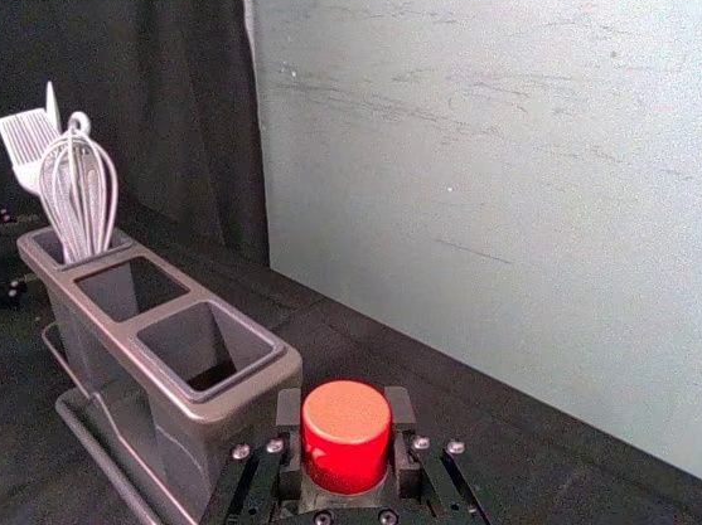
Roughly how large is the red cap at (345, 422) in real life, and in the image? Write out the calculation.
True size ≈ 3.1 cm
Opposite edges: (345, 380), (345, 492)
Size in the image = 492 - 380 = 112 px
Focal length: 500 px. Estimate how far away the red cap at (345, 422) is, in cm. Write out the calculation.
Distance from the camera = focal length × true size / size in the image = 500 × 3.1 / 112 = 13.8 cm
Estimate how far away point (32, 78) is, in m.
0.789
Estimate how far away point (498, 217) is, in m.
0.718
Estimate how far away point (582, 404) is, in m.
0.725
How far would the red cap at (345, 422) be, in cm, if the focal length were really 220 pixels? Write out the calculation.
Distance from the camera = focal length × true size / size in the image = 220 × 3.1 / 112 = 6.1 cm
